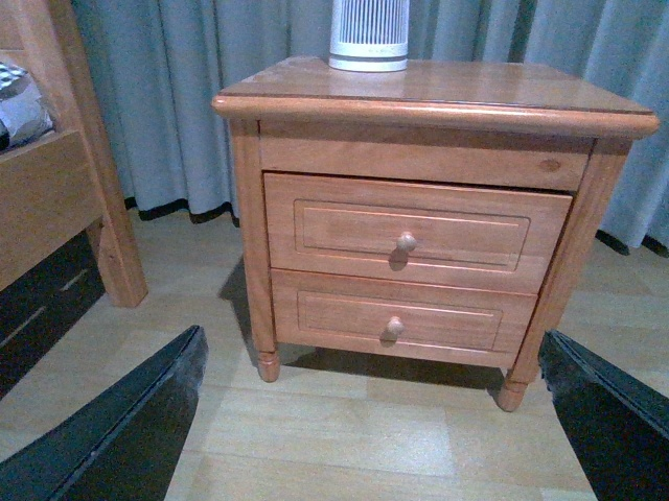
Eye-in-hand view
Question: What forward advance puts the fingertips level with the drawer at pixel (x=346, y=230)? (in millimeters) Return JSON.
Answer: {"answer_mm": 375}

